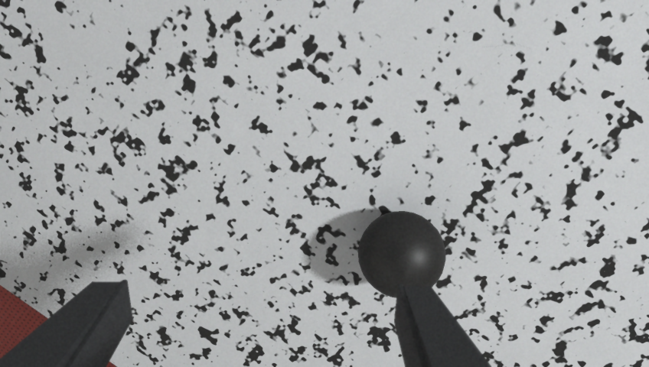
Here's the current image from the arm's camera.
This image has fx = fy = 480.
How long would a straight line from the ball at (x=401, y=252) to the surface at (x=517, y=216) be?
6.8cm
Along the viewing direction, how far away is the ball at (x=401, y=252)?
20.2cm
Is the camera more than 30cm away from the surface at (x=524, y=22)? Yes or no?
no
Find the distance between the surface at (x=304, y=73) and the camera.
21.7cm
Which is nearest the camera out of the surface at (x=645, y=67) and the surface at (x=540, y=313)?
the surface at (x=645, y=67)
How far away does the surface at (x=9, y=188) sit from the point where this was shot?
25.3cm
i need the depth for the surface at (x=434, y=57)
20.9cm
